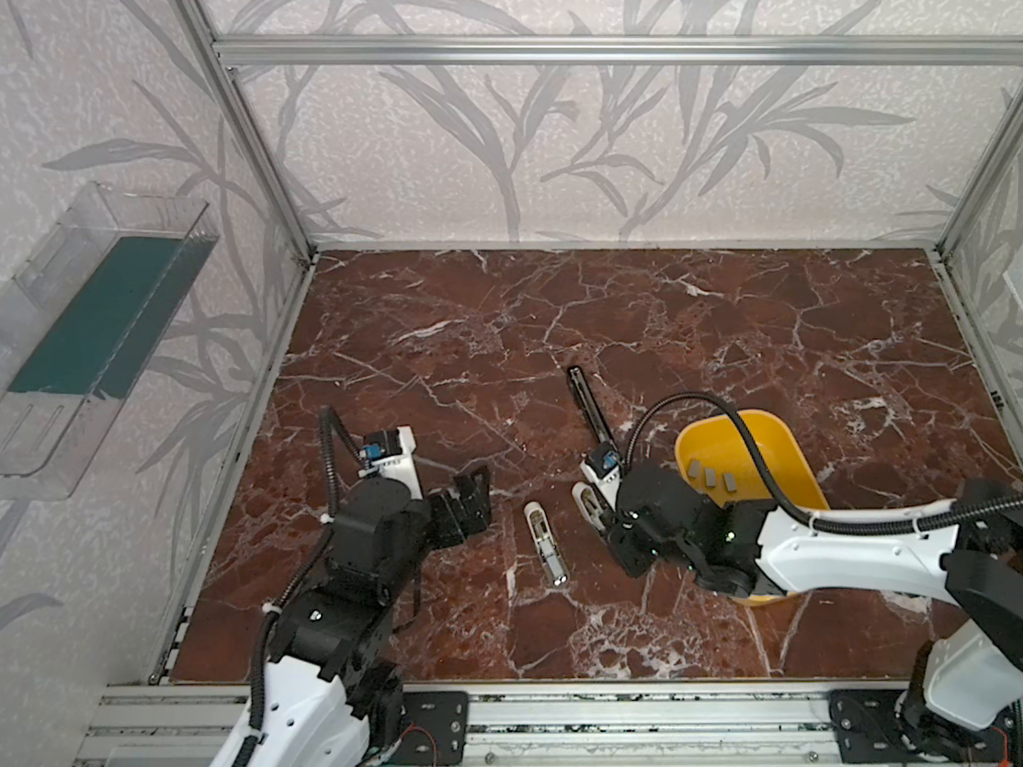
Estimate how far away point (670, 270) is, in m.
1.210
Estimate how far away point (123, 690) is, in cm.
79.9
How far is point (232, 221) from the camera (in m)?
1.061
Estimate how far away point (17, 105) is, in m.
0.666
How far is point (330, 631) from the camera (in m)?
0.575
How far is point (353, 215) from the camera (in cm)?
122.3
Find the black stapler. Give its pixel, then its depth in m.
(582, 391), 1.017 m
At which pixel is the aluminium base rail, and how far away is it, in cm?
(121, 732), 76.7 cm
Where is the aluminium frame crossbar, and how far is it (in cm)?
(230, 50), 95.1 cm
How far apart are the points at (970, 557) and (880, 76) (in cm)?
79.4
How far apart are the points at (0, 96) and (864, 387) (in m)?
1.121
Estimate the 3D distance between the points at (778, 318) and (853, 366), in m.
0.142
